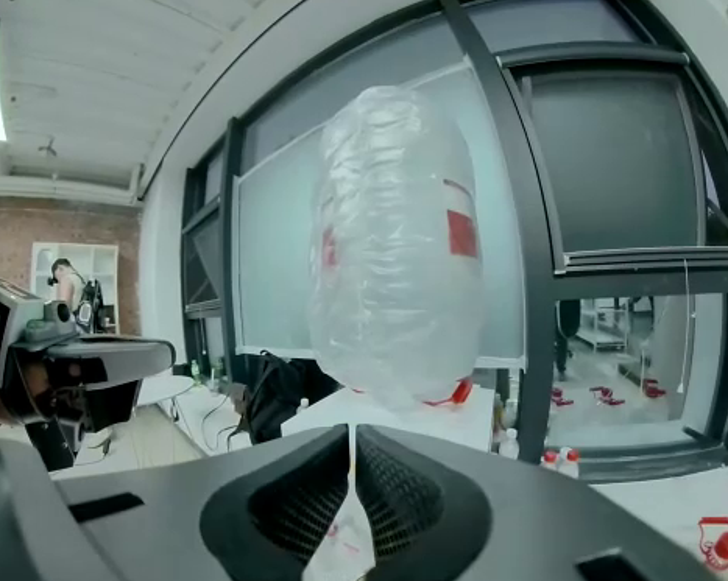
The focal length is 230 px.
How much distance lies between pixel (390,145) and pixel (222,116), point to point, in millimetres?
2255 mm
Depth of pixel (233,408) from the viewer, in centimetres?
134.9 cm
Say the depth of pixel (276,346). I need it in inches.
53.2 in
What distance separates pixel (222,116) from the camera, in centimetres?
160.4 cm
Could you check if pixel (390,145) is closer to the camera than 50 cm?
yes
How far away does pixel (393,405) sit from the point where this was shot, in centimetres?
29.2 cm
